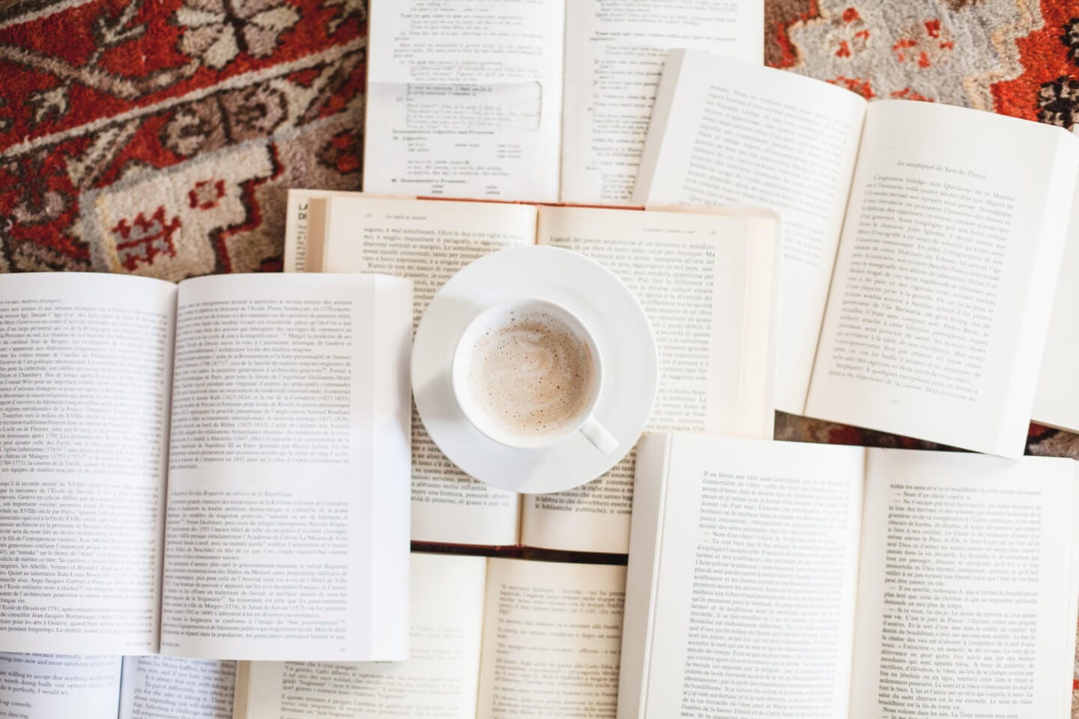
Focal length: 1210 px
How far away does the white coffee cup at (x=485, y=414) sit from the point where this was shot? -> About 66.8 cm.
The white saucer at (x=585, y=304): more than 30 cm from the lens or not? -> Yes.
How far is the open book at (x=661, y=272) from me, looking through this camera? -> About 71.1 cm.
How far off is the open book at (x=661, y=272) from the white coffee cup at (x=485, y=414)? -> About 13.6 cm.
What distance separates the spot at pixel (x=479, y=522) from the camera? -> About 70.9 cm.
